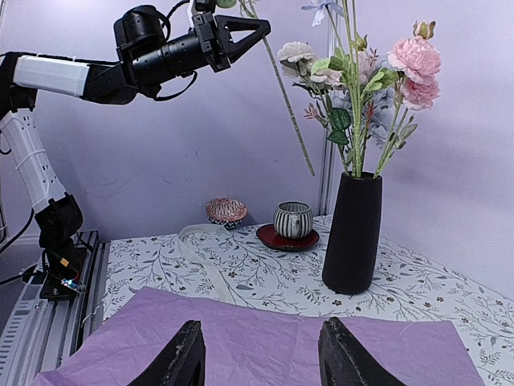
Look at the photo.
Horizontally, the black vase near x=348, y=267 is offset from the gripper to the right.
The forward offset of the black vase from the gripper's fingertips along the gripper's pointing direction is 28.3 centimeters.
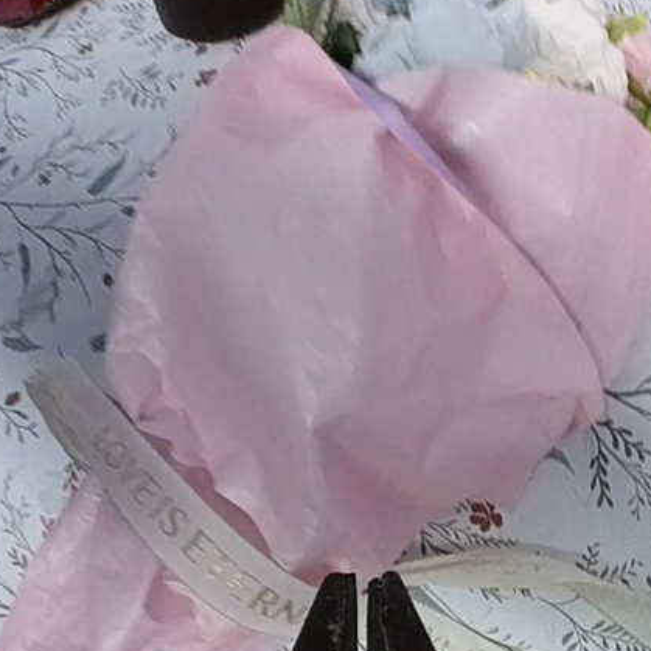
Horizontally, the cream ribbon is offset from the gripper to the left.
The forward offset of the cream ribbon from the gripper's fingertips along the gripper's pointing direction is 3.4 centimeters.
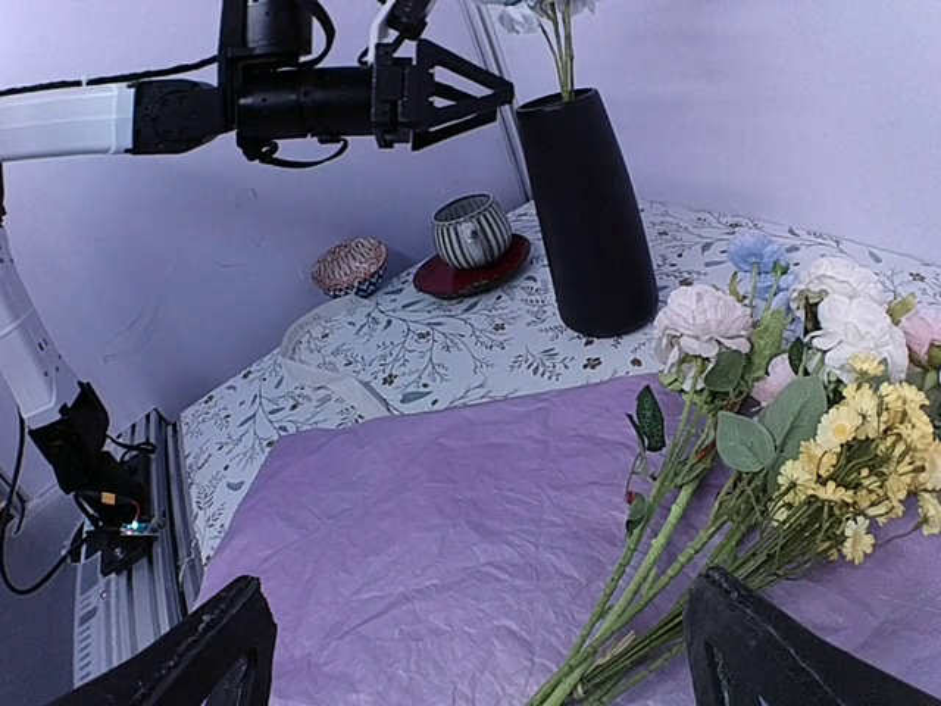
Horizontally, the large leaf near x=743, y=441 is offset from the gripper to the right.
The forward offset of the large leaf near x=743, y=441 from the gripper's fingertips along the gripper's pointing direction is 13.6 centimeters.
